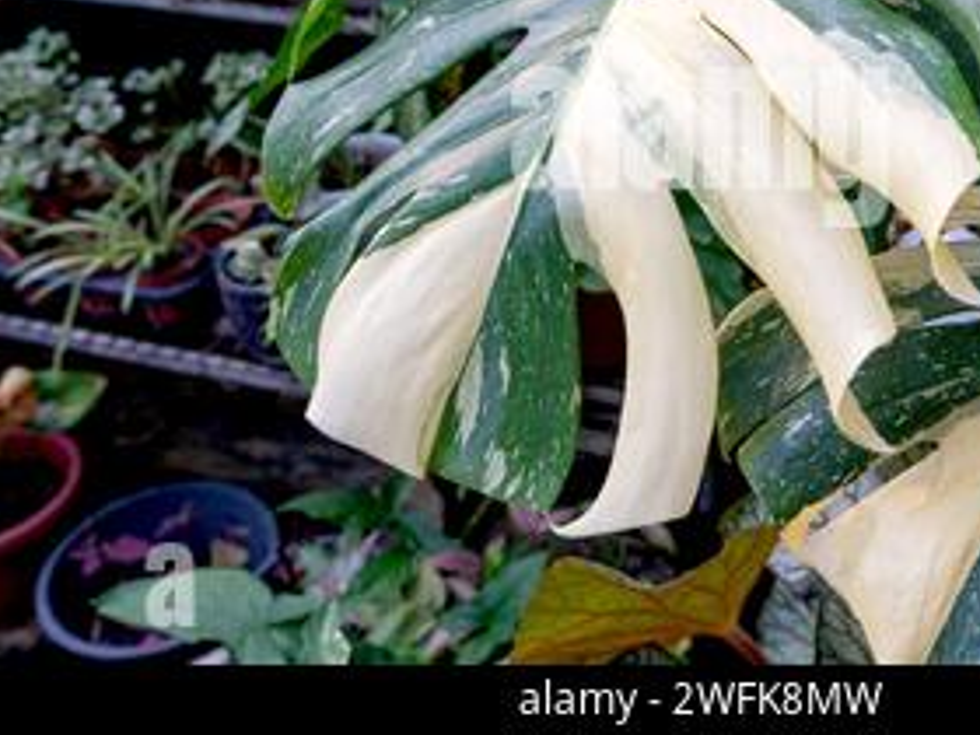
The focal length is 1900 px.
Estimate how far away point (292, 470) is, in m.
1.826
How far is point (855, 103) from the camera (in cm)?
81.0
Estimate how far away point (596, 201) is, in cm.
83.5
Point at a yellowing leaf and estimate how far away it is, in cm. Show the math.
Pixel: (635, 607)
Edges: (516, 638), (764, 565)
Size in the image = √((764 - 516)² + (638 - 565)²) = 259 px
Actual size ≈ 14.8 cm
Distance from the camera = focal length · actual size / size in the image = 1900 · 14.8 / 259 = 108.6 cm
